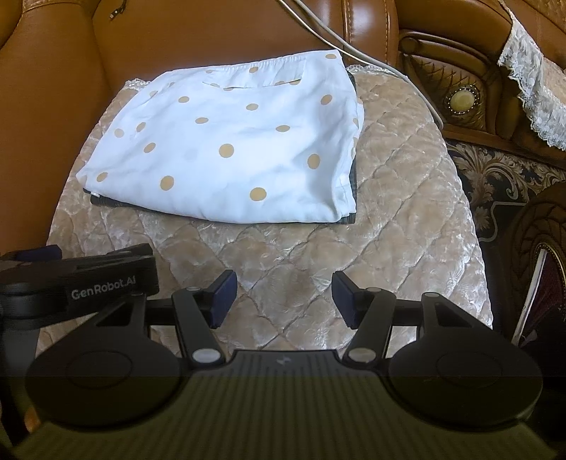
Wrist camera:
Camera-to-point at (97, 211) range? Reply in plain English.

That's 253mm.

Which has the larger distance to the camera, the point at (477, 378) or the point at (417, 259)? Reply in plain English.

That would be the point at (417, 259).

How much distance separates the camera from the point at (337, 115)? Reply in plain English.

That's 225mm.

What distance is the point at (124, 135) from the camera at? Reply in plain English.

About 250mm from the camera.

